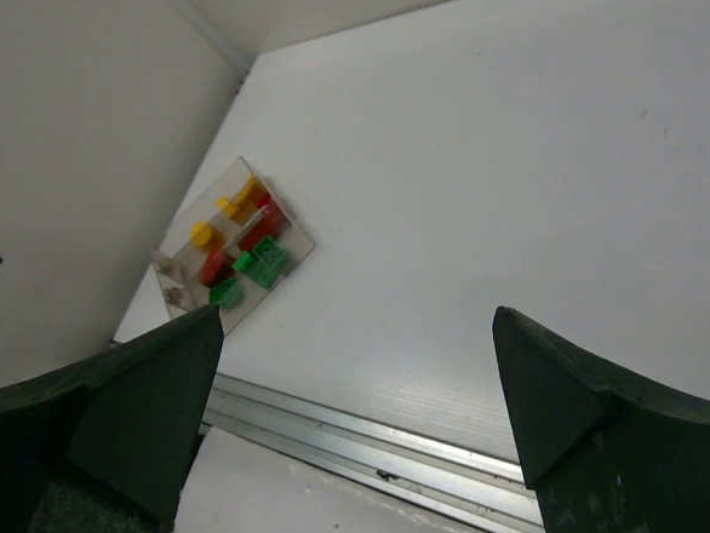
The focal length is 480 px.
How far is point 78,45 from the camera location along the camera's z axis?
853 millimetres

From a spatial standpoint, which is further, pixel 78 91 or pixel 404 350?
pixel 78 91

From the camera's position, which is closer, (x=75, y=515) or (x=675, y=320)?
(x=75, y=515)

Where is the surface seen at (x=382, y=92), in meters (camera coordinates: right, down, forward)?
(0.046, -0.291, 0.787)

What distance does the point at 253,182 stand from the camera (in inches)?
31.46

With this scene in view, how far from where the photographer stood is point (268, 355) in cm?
65.5

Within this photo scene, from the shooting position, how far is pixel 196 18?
103.0 cm

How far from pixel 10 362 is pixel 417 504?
2.351 ft

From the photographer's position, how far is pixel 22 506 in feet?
0.231

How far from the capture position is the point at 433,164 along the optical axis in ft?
2.139

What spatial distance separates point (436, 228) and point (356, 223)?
12.9 cm

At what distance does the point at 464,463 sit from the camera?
0.458 m

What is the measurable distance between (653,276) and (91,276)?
35.16 inches

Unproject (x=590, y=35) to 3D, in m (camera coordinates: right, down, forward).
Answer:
(0.314, -0.307, 0.609)

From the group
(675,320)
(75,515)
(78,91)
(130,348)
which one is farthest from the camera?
(78,91)

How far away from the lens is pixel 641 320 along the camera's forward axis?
1.400 feet

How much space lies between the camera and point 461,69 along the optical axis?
711 millimetres

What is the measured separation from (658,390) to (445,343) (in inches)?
17.65

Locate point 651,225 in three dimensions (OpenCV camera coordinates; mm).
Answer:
(296, -40, 459)

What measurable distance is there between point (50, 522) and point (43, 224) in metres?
0.900

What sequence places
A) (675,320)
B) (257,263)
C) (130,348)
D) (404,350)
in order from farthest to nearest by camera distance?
1. (257,263)
2. (404,350)
3. (675,320)
4. (130,348)

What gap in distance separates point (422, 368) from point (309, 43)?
0.771 meters

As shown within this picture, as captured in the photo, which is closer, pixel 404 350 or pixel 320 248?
pixel 404 350
